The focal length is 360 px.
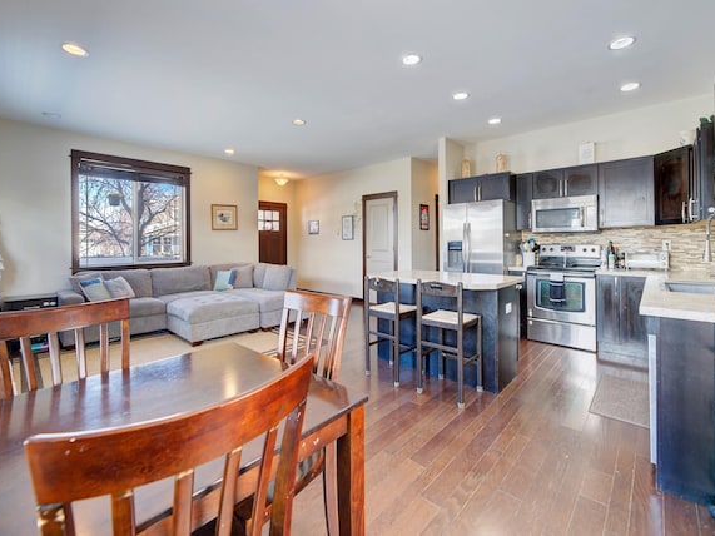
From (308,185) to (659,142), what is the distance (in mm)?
6196

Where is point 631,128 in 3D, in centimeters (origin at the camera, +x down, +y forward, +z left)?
(-163, 411, -320)

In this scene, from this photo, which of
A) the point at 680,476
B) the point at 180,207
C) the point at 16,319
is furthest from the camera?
the point at 180,207

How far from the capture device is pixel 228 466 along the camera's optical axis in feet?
2.00

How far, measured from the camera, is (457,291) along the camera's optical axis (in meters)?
2.63

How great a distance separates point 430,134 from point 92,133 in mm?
4575

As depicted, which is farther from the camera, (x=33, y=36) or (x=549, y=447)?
(x=33, y=36)

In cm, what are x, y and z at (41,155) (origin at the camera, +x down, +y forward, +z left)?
(-143, 459, 402)

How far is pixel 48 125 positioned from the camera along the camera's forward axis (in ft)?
14.9

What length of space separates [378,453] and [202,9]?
298 centimetres

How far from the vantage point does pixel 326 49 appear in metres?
2.79

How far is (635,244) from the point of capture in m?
4.11

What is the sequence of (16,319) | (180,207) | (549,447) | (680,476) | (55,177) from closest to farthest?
(16,319), (680,476), (549,447), (55,177), (180,207)

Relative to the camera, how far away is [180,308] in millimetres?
4325

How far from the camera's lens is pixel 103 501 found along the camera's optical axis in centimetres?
71

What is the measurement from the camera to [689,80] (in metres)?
3.33

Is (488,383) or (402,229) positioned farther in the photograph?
(402,229)

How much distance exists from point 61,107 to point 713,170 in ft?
19.4

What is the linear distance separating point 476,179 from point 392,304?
2.55 m

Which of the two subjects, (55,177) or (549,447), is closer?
(549,447)

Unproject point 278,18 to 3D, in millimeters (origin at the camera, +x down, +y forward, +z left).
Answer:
(-1685, 2407, 531)

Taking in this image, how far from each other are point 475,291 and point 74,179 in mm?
5308

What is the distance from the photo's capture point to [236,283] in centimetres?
576
